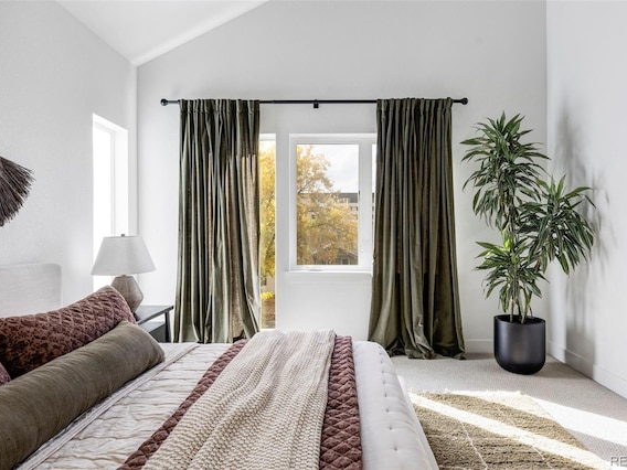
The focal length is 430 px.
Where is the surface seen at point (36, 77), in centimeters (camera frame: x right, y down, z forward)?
(-162, -92, 256)

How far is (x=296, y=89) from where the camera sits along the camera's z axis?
12.5 feet

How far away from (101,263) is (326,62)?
2.48m

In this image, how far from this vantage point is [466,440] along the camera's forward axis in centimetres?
219

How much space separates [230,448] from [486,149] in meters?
3.46

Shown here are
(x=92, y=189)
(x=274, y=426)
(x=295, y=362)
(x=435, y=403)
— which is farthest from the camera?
(x=92, y=189)

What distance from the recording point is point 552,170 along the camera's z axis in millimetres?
3636

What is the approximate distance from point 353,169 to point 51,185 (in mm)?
2365

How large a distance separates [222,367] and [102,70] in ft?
8.81

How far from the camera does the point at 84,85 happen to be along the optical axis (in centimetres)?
308

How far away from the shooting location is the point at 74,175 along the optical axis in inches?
116

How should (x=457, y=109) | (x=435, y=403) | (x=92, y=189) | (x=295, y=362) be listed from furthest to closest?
(x=457, y=109) > (x=92, y=189) > (x=435, y=403) > (x=295, y=362)

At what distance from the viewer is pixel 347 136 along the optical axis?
3.86 m

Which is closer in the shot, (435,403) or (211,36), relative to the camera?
(435,403)

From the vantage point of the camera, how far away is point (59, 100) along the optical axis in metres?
2.78

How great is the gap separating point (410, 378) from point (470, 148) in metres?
2.06

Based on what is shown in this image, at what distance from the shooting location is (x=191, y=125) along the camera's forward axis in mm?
3749

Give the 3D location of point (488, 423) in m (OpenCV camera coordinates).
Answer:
(0.99, 1.06, 2.38)

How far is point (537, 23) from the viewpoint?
371cm

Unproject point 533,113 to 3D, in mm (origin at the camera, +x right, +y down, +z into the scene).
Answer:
(1954, -1082, 3717)

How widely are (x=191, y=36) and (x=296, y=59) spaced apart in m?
0.95

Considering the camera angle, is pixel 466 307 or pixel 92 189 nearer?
pixel 92 189

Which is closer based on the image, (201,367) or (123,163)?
(201,367)
